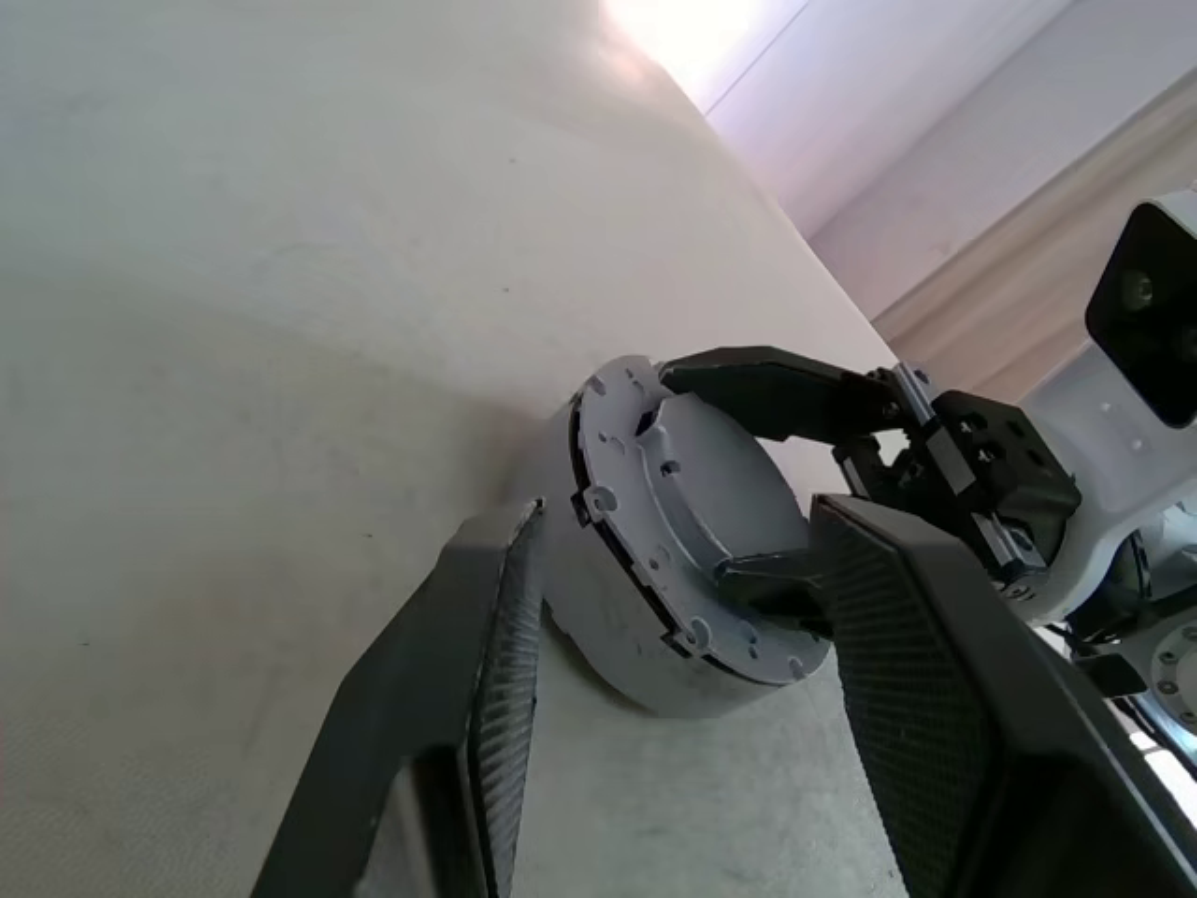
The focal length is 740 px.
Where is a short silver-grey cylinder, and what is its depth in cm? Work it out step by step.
Location: (659, 491)
Edge pixels: (587, 384), (745, 701)
Apparent size = √((745 - 587)² + (701 - 384)²) = 354 px
Physical size ≈ 8.7 cm
Distance = focal length · physical size / apparent size = 740 · 8.7 / 354 = 18.2 cm
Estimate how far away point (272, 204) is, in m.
0.207
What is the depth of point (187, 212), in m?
0.184
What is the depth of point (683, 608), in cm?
16.5
